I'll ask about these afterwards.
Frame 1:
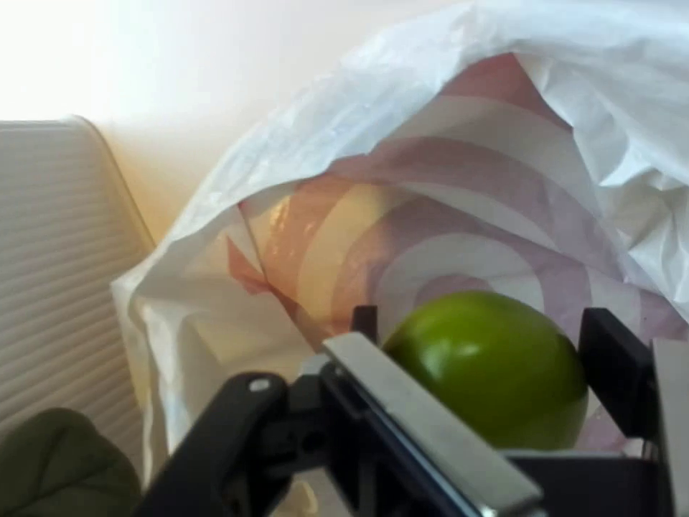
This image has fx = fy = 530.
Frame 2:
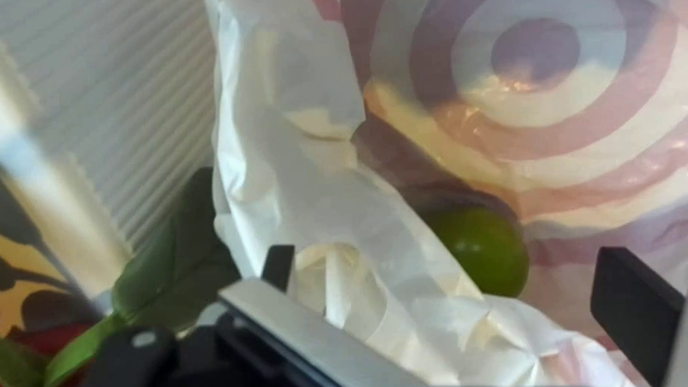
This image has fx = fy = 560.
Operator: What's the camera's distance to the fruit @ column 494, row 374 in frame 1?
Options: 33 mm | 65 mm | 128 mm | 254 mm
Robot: 128 mm
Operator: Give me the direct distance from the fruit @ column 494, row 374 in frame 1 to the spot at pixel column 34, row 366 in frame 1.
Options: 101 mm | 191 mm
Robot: 191 mm
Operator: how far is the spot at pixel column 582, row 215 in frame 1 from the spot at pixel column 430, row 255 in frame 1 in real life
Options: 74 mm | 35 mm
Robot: 74 mm
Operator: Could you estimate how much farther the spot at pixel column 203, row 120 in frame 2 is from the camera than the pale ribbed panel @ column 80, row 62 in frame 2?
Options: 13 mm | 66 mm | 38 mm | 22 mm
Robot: 66 mm
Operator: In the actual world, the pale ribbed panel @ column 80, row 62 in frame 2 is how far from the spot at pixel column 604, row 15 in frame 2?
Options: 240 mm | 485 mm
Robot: 240 mm
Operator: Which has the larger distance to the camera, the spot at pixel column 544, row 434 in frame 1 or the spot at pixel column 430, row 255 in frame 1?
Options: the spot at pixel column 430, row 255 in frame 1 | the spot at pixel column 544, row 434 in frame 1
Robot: the spot at pixel column 430, row 255 in frame 1
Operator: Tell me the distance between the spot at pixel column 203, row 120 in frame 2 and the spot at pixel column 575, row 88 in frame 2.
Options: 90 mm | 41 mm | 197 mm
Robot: 197 mm
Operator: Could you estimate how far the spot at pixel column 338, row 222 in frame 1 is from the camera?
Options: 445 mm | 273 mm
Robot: 273 mm
